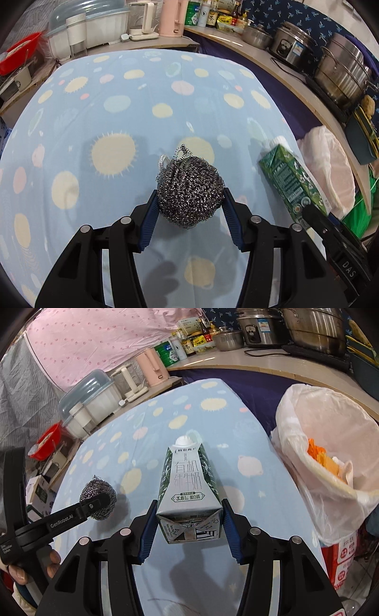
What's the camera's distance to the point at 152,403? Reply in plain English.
Somewhere near 45.3 centimetres.
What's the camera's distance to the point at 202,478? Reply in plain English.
Somewhere near 11.9 centimetres.
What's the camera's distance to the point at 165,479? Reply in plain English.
Somewhere near 12.7 centimetres.
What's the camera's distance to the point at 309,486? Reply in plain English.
Somewhere near 14.1 centimetres.
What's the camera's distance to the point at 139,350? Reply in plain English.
Somewhere near 75.0 centimetres.
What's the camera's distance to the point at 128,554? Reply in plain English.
Somewhere near 6.0 centimetres.
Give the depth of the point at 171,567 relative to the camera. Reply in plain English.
Somewhere near 14.0 centimetres.
